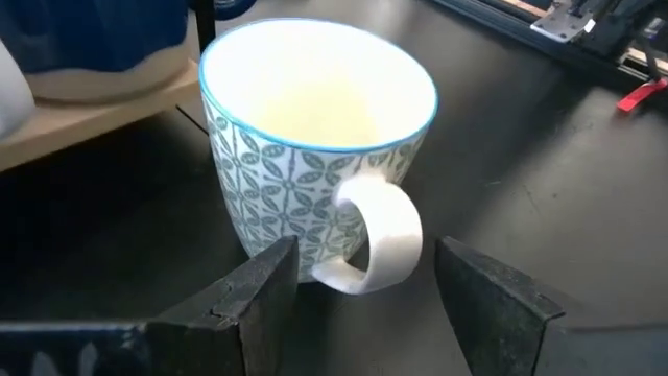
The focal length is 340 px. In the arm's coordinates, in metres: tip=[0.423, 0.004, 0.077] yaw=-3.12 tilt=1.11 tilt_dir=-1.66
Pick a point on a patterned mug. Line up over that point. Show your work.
Patterned mug: pixel (316, 192)
Going straight down, the gripper lands at: (368, 249)
Offset right in the image ≈ -0.019 m
Offset up in the image ≈ 0.013 m
Image right, in the arm's axes = (cos(yaw), sin(yaw)) = (cos(-3.12), sin(-3.12)) = (-1.000, -0.022)
Image up, in the arm's axes = (-sin(yaw), cos(yaw)) = (0.022, -1.000)
Move = offset right · image right + offset up · image up = -0.019 · (-1.000, -0.022) + 0.013 · (0.022, -1.000) = (0.019, -0.013) m
New position = tip + move = (0.423, 0.004) + (0.019, -0.013) = (0.442, -0.009) m
Length of the move = √(0.019² + (-0.013)²) = 0.023 m
Lined up before the move (within 0.02 m)? 0.023 ≥ 0.02, so no
